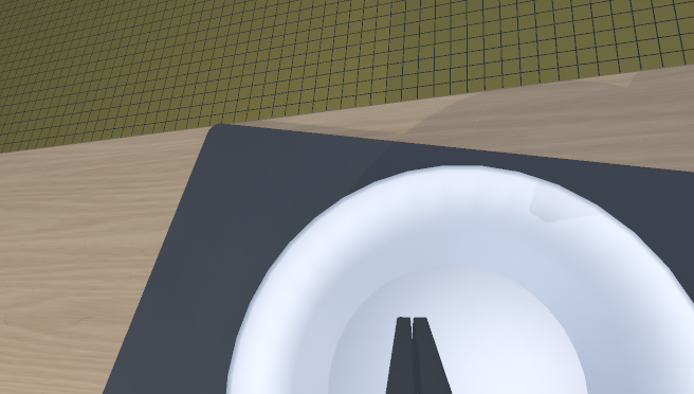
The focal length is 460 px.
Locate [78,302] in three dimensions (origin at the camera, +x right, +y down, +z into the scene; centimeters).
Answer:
(-16.7, 6.6, 29.5)

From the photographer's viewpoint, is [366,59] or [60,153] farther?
[366,59]

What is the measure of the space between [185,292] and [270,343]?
0.248ft

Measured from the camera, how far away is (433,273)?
0.694 feet

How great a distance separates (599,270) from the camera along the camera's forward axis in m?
0.176

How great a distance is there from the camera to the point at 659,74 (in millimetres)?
213

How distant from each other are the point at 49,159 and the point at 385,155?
266 millimetres

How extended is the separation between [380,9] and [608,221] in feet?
4.739

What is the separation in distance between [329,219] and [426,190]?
1.93 inches

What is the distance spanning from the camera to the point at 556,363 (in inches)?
7.03

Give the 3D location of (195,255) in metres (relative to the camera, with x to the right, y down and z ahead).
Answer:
(-0.088, 0.035, 0.272)

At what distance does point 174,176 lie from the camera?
0.305 meters

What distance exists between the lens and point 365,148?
0.840 ft

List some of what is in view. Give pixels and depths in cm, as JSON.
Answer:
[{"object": "plate", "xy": [507, 325], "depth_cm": 19.1}]

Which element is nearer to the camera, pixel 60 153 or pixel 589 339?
pixel 589 339

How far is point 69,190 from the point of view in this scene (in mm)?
337

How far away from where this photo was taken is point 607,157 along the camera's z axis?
208 millimetres
